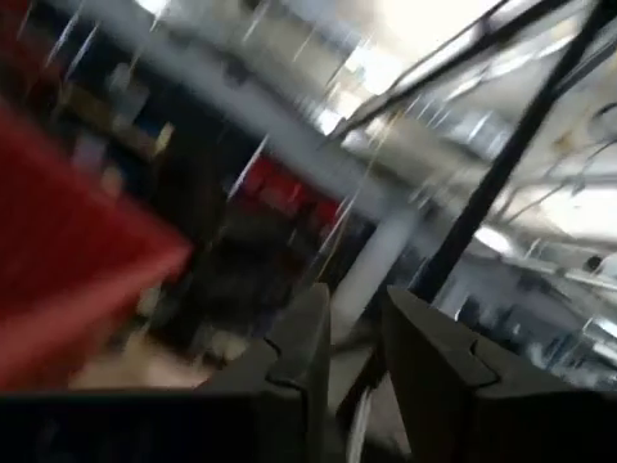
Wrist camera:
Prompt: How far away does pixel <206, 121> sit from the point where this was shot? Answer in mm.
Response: 4814 mm

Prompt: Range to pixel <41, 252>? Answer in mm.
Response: 518 mm

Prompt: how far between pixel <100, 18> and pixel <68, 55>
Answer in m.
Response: 0.507 m

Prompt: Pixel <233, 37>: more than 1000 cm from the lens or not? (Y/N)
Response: N

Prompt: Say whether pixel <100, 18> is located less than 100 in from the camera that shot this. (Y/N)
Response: N

